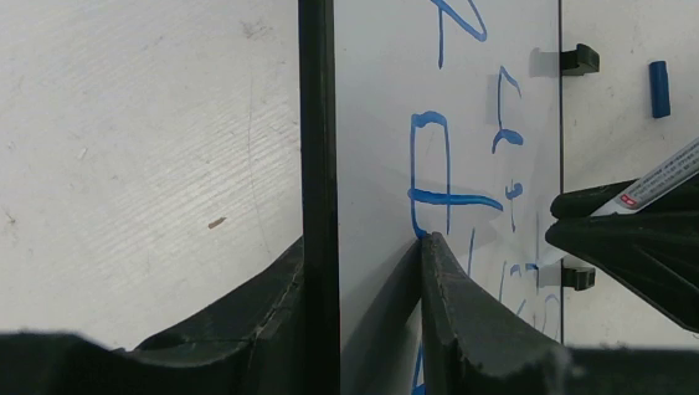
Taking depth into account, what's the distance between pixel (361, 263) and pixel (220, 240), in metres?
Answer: 0.264
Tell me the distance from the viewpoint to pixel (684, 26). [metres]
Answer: 0.379
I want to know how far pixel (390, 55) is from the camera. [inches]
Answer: 5.0
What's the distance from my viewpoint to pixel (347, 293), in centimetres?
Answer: 10.9
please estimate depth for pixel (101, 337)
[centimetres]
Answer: 36.2
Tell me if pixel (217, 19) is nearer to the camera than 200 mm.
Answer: No.
